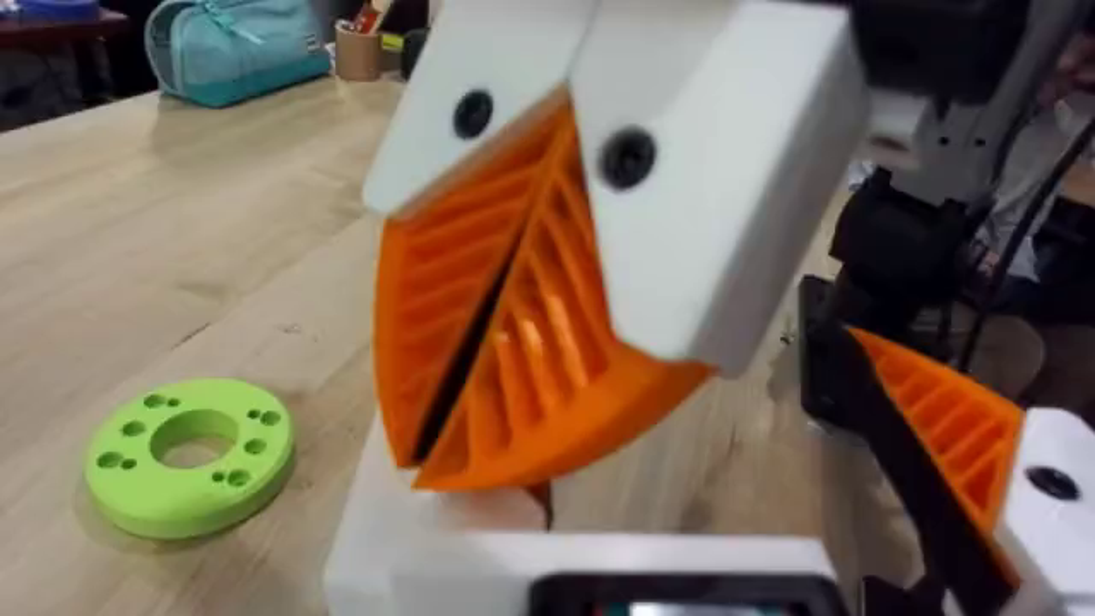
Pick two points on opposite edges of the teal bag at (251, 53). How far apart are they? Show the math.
Physical span: about 21.3 cm
Edge pixels: (146, 53), (327, 53)
Span in the image = 327 - 146 = 181 px
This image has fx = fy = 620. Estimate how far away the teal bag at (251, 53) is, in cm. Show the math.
Depth = focal length * physical span / span in the image = 620 * 21.3 / 181 = 73.0 cm
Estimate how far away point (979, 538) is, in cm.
16.6
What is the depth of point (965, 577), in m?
0.168
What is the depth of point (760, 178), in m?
0.100
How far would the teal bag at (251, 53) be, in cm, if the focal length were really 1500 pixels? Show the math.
Depth = focal length * physical span / span in the image = 1500 * 21.3 / 181 = 176.5 cm
